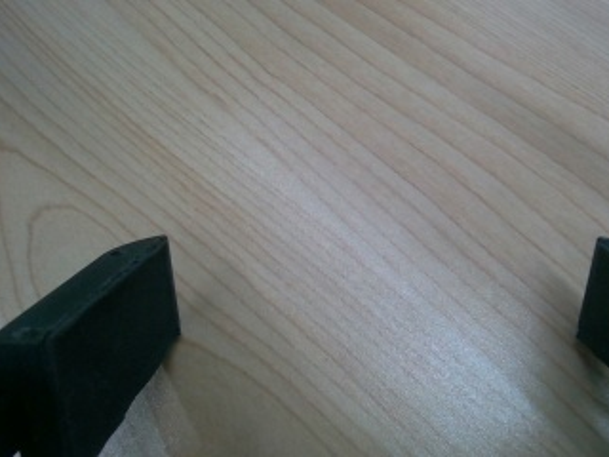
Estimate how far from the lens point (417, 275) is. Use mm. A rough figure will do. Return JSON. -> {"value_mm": 101}
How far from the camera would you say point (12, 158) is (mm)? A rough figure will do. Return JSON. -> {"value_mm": 126}
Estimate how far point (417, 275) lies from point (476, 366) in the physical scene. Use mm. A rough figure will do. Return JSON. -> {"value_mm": 25}
